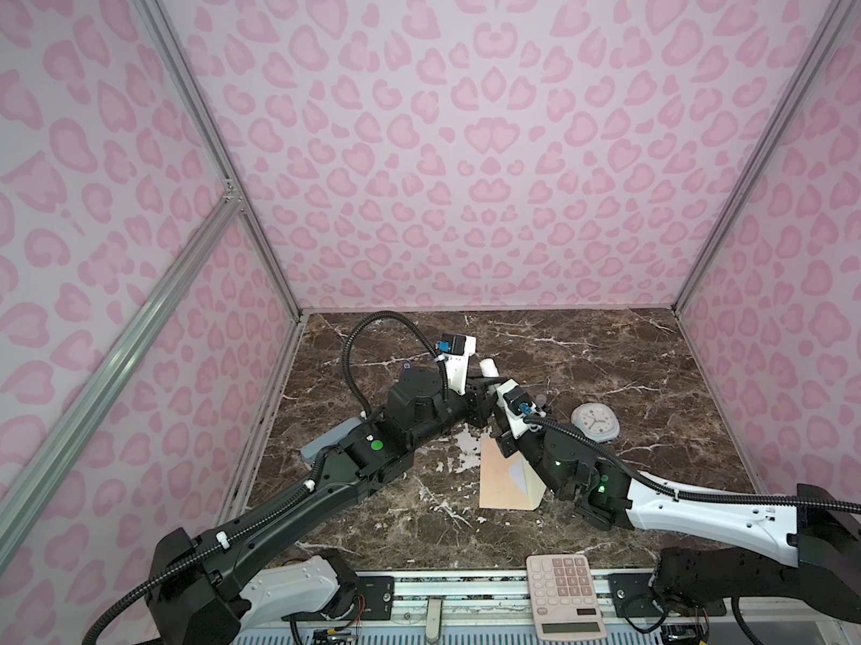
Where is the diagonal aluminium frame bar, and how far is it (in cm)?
(207, 233), 83.5 cm
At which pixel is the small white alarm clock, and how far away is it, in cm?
(598, 423), 95.2 cm
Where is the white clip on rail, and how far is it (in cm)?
(434, 606), 71.5 cm
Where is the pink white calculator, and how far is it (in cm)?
(565, 607), 72.2 cm
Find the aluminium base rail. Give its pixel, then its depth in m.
(390, 608), 0.734 m
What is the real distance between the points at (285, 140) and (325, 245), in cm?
27.7
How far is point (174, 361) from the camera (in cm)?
78.7
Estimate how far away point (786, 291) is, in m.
0.876
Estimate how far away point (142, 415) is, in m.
0.725
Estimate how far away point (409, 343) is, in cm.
115.6
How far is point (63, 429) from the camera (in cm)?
54.4
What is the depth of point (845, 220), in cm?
73.3
